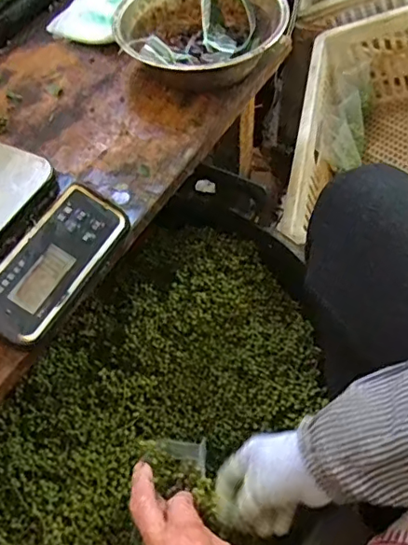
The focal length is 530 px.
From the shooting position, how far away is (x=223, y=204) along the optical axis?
645 millimetres

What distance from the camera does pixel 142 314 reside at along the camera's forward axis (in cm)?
62.9

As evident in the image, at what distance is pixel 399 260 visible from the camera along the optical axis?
0.452m

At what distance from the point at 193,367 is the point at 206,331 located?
43 mm

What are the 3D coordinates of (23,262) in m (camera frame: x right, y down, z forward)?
(-0.148, -0.008, 0.437)

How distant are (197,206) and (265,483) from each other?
1.142 feet

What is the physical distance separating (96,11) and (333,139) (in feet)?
1.242

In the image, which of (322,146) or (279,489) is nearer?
(279,489)

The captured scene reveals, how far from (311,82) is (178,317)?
1.450 ft

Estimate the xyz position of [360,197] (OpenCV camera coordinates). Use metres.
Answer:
(0.137, -0.065, 0.459)

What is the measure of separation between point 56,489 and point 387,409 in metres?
0.329

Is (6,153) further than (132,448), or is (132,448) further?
(132,448)

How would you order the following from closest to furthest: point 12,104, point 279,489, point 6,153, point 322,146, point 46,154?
point 279,489, point 6,153, point 46,154, point 12,104, point 322,146

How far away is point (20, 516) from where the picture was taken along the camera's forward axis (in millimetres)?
513

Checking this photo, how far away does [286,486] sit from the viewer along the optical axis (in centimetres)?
42.0

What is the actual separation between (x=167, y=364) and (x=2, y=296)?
23.6cm

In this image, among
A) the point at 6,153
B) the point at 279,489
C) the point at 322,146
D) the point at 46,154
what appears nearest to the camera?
the point at 279,489

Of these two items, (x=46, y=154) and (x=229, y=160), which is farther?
(x=229, y=160)

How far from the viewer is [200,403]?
0.588 metres

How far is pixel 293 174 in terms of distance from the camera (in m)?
0.697

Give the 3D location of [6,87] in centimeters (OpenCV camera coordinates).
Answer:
(-23.3, -21.8, 62.7)

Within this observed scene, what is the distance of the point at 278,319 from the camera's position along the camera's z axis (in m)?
0.621

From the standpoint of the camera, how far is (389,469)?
0.381 metres
